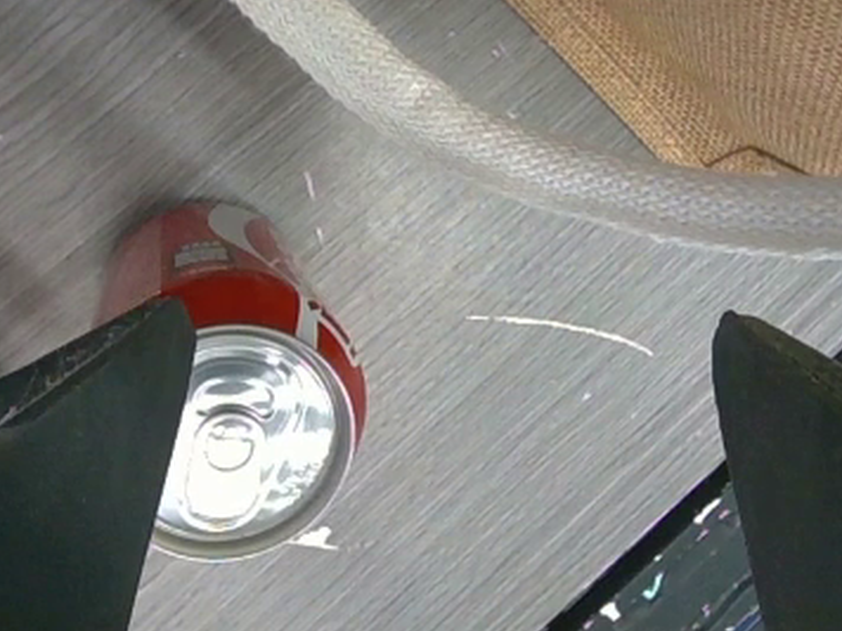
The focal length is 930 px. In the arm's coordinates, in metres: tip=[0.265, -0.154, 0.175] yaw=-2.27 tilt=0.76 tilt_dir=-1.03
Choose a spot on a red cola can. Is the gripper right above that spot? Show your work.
Red cola can: at (247, 440)
Spot straight below the gripper: (305, 186)
Offset right in the image ≈ -0.030 m
Offset up in the image ≈ -0.038 m
Image right, in the arm's axes = (cos(yaw), sin(yaw)) = (cos(-2.27), sin(-2.27)) = (-0.644, -0.765)
Image up, in the arm's axes = (-sin(yaw), cos(yaw)) = (0.765, -0.644)
Move = offset right * image right + offset up * image up = -0.030 * (-0.644, -0.765) + (-0.038) * (0.765, -0.644) = (-0.010, 0.047) m
Goal = tip + move = (0.265, -0.154) + (-0.010, 0.047) = (0.255, -0.107) m
Length of the move = sqrt((-0.010)^2 + 0.047^2) = 0.048 m
Lined up (within 0.02 m)? 0.048 >= 0.02, so no
